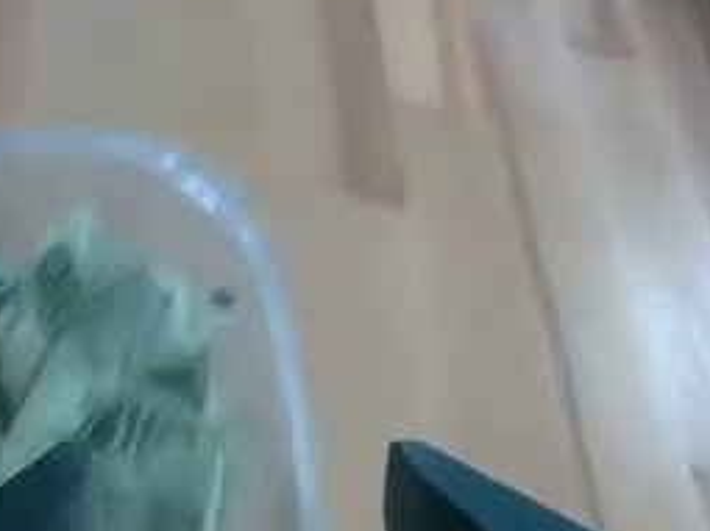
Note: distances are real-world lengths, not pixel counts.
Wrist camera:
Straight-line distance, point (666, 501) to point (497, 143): 140 mm.
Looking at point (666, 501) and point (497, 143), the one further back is point (497, 143).
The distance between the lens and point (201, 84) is 312 mm.
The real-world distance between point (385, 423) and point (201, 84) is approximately 132 mm.
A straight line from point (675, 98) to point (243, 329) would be 274 mm long.
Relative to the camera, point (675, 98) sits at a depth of 419 mm.
